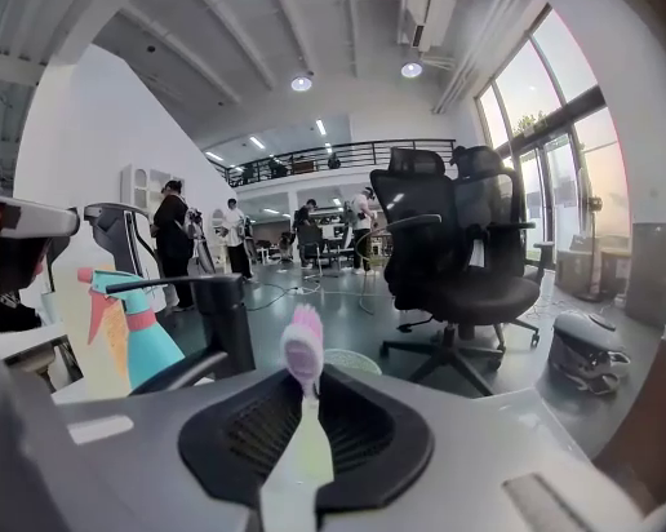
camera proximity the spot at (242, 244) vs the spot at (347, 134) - The spot at (242, 244)
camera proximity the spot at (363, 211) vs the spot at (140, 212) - The spot at (140, 212)
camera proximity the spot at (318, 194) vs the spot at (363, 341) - The spot at (363, 341)
